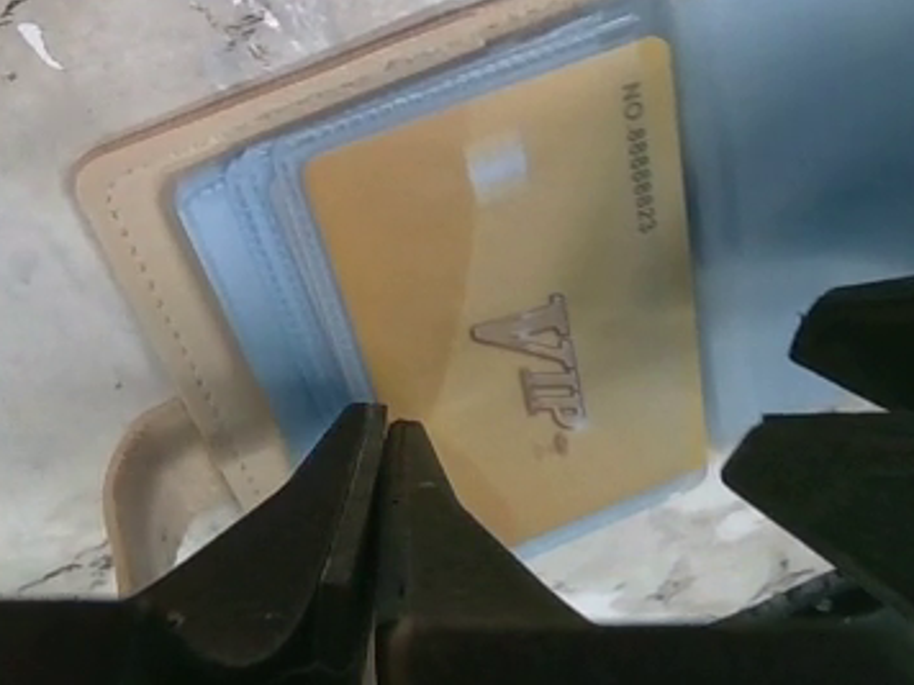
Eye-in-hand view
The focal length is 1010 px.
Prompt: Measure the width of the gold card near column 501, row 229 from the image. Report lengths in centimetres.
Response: approximately 5.4 cm

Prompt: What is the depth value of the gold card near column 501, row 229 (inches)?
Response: approximately 5.8 in

